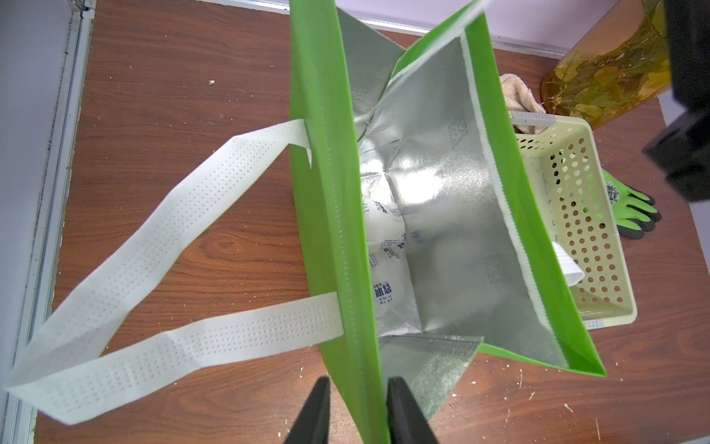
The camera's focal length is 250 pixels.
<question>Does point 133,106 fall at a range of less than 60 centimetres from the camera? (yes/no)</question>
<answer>Yes.</answer>
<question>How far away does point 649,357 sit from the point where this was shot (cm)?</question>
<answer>44 centimetres.</answer>
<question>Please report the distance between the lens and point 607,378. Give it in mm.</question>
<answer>420 millimetres.</answer>
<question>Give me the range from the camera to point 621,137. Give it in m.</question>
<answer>0.54 metres.</answer>
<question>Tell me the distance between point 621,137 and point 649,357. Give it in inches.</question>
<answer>17 inches.</answer>
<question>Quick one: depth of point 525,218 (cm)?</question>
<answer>16 centimetres.</answer>
